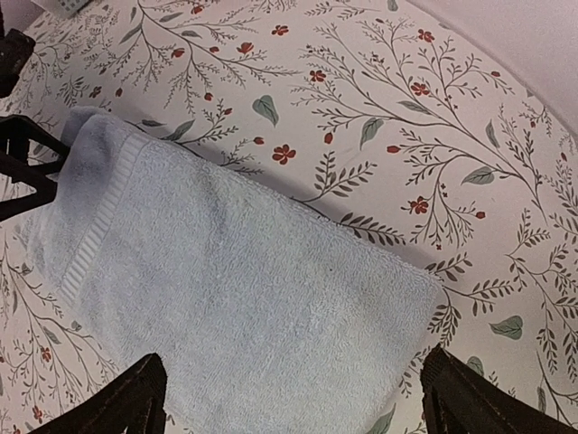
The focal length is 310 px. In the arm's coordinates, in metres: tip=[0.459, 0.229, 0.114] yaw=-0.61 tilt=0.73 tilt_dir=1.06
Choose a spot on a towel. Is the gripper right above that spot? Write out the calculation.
Towel: pixel (284, 325)
Where the gripper would land: (308, 338)
Gap right in the image ≈ -0.016 m
Gap up in the image ≈ 0.009 m
Image right, in the arm's axes = (cos(yaw), sin(yaw)) = (cos(-0.61), sin(-0.61)) = (0.820, -0.573)
Image up, in the arm's axes = (-sin(yaw), cos(yaw)) = (0.573, 0.820)
Move = gap right × image right + gap up × image up = -0.016 × (0.820, -0.573) + 0.009 × (0.573, 0.820) = (-0.008, 0.017) m
Goal = tip + move = (0.459, 0.229) + (-0.008, 0.017) = (0.451, 0.246) m
Distance to move = √((-0.008)² + 0.017²) = 0.019 m
Lined up (within 0.02 m)? 0.019 < 0.02, so yes
